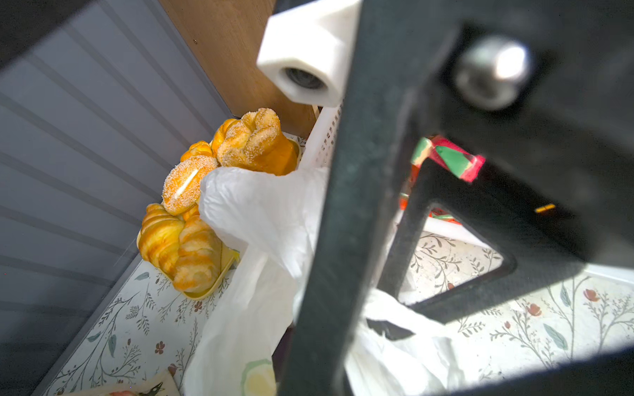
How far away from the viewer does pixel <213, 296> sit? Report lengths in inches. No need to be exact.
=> It's roughly 15 inches from the lens.
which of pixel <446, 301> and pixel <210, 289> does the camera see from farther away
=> That's pixel <210, 289>.
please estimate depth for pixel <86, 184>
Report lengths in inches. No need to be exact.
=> About 15 inches.
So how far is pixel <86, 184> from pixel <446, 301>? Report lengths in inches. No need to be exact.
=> roughly 20 inches
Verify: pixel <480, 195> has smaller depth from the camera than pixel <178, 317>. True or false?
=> True
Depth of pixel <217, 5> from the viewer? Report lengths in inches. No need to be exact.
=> 13 inches or so.
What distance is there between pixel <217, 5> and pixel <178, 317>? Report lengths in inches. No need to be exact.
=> Just about 17 inches.
